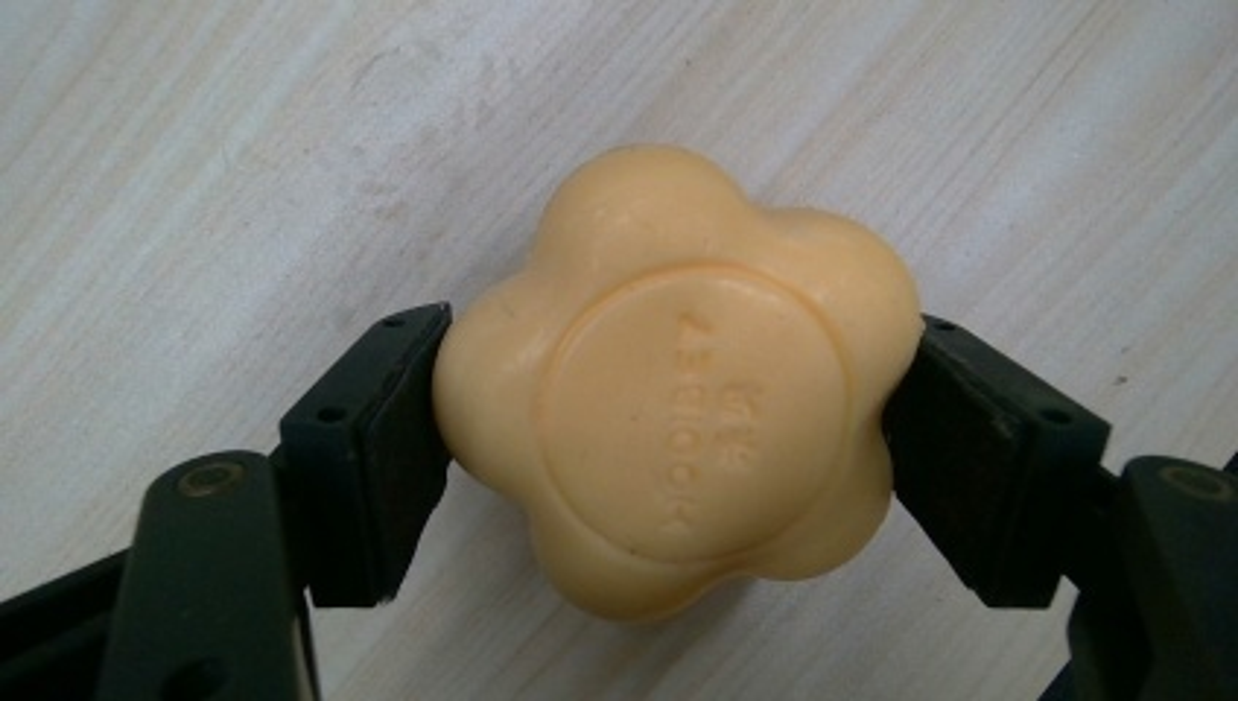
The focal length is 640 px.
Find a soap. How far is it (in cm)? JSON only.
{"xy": [667, 372], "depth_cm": 7.5}
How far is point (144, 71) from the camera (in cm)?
11.9
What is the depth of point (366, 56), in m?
0.120
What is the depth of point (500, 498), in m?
0.119
